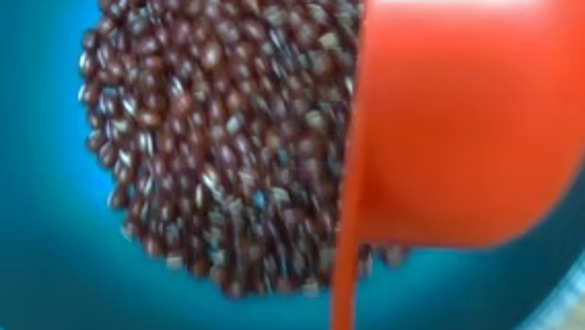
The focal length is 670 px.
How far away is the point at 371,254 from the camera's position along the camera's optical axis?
0.20m

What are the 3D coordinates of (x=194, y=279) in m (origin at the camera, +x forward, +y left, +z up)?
(0.186, 0.026, -0.032)

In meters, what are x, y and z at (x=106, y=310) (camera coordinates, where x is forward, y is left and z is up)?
(0.164, 0.044, -0.035)

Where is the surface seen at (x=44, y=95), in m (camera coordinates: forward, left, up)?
(0.192, 0.067, 0.019)

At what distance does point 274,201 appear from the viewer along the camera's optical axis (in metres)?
0.19

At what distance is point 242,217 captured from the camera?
0.19m

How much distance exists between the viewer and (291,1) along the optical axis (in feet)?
0.64

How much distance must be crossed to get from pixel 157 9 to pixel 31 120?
0.05 metres

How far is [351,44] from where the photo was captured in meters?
0.19

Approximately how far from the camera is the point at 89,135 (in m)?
0.20

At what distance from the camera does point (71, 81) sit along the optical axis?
19.9cm

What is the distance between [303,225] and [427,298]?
4.0 cm

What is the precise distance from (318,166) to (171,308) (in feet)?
0.18

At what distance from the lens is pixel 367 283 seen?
193 mm

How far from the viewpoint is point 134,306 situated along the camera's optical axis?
17.0cm

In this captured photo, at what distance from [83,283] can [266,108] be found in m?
0.07

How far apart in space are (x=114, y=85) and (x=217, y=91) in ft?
0.10

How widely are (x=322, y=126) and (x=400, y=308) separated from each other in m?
0.06
